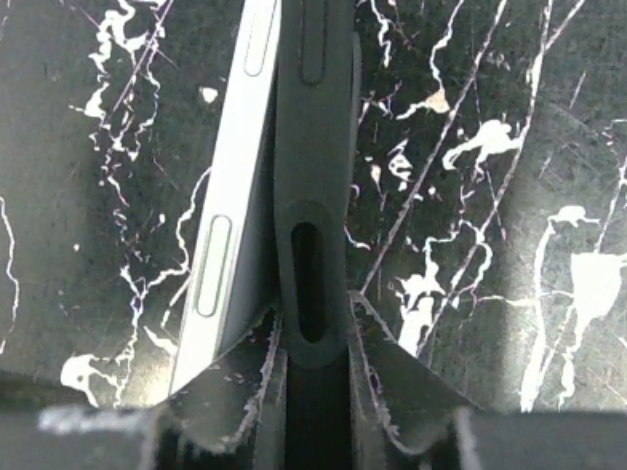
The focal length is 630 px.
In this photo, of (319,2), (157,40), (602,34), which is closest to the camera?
(319,2)

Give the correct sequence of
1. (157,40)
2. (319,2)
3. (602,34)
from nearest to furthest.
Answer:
(319,2), (602,34), (157,40)

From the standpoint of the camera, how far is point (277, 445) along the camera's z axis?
0.288 feet

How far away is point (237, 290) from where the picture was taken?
10.6 centimetres

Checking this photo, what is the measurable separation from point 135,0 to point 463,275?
12.6cm

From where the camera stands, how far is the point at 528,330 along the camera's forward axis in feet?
0.570

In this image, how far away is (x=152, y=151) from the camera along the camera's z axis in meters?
0.189

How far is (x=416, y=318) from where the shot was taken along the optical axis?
7.05 inches

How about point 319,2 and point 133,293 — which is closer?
point 319,2

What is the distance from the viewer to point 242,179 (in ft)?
0.336

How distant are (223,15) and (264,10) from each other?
0.089m

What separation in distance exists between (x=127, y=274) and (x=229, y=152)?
0.104 meters

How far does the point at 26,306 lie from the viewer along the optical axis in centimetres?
20.1

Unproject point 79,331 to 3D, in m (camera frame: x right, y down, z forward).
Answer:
(-0.074, 0.030, 0.198)

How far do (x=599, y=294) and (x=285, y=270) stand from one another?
10.8 centimetres

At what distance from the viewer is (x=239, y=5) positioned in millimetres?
181

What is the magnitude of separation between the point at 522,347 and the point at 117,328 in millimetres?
121

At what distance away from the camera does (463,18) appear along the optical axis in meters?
0.170

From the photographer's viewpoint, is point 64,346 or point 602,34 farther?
point 64,346

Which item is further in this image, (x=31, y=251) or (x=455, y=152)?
(x=31, y=251)

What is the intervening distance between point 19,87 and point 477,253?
5.85 inches

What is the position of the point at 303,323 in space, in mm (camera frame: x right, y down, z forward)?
(-2, 15, 104)

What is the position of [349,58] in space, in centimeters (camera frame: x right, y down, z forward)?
(0.6, -2.8, 9.9)
